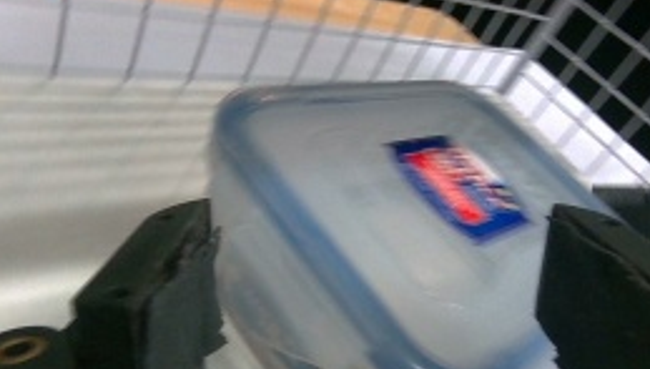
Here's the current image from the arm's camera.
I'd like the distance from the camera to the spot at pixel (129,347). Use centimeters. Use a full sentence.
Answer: The spot at pixel (129,347) is at a depth of 6.7 centimeters.
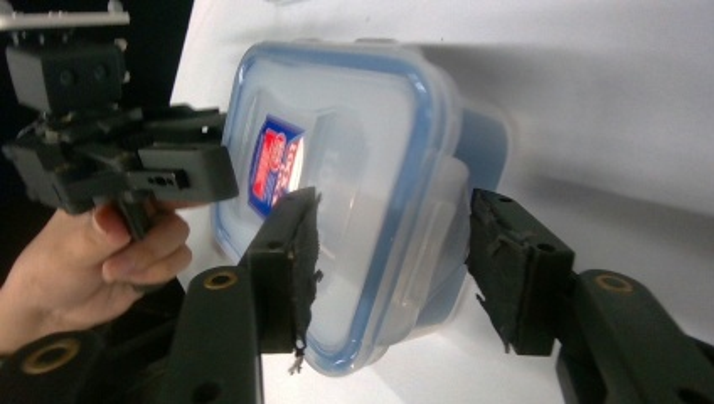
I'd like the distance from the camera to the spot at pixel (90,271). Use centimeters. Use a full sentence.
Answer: The spot at pixel (90,271) is at a depth of 20.3 centimeters.
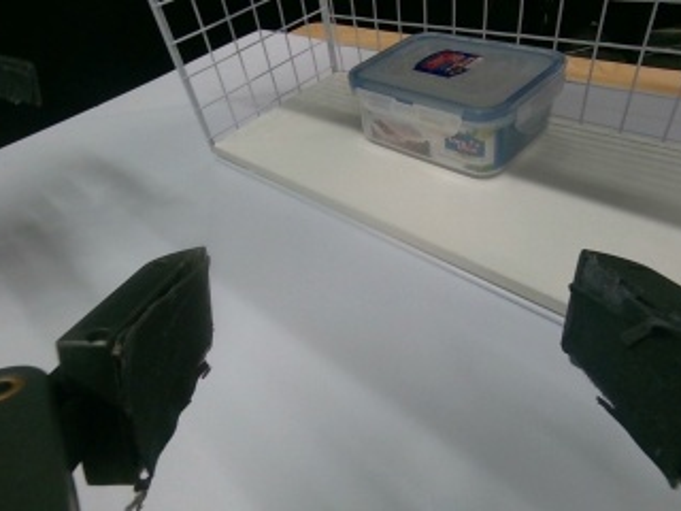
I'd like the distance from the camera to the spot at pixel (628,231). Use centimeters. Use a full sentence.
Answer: The spot at pixel (628,231) is at a depth of 23.6 centimeters.
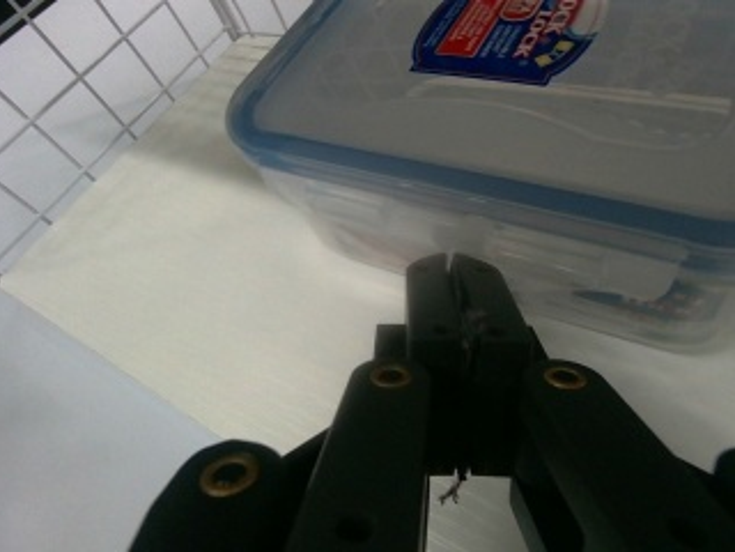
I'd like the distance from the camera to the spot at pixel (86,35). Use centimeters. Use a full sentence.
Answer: The spot at pixel (86,35) is at a depth of 34.0 centimeters.
